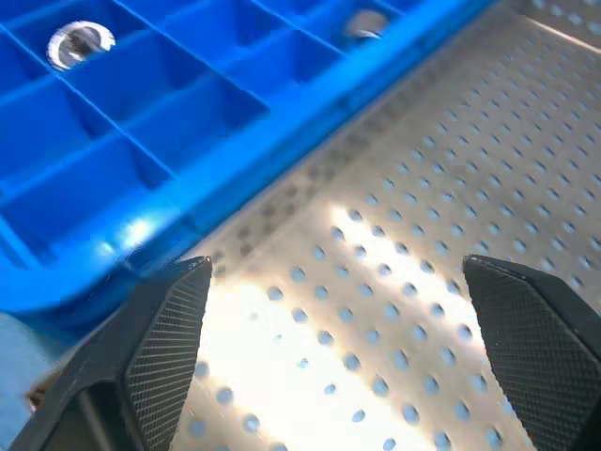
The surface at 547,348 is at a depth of 6.9cm.
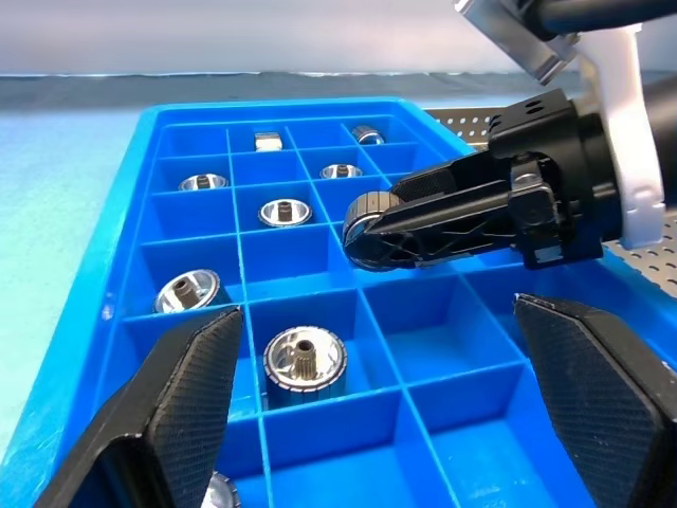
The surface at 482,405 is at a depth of 17.1cm.
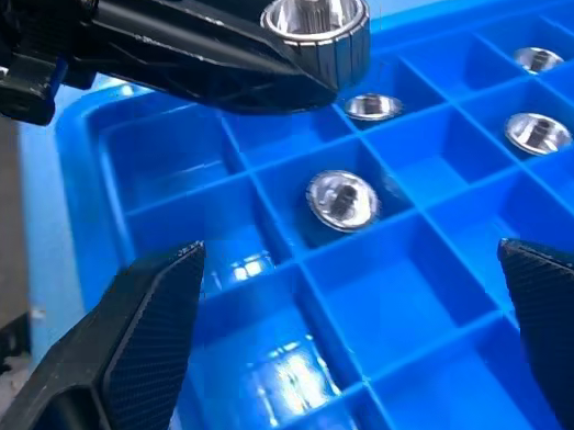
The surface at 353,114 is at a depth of 22.3cm.
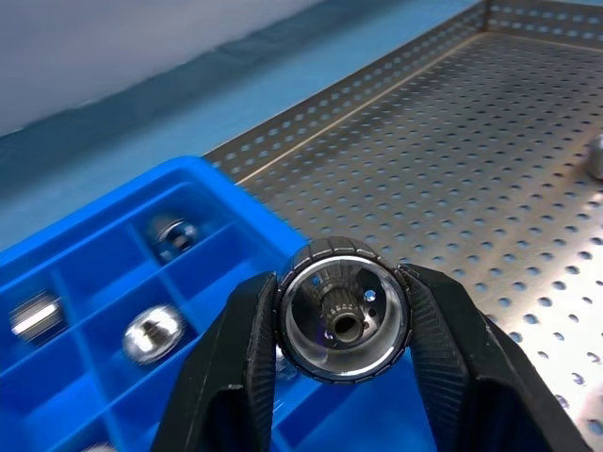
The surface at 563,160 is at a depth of 30.1cm.
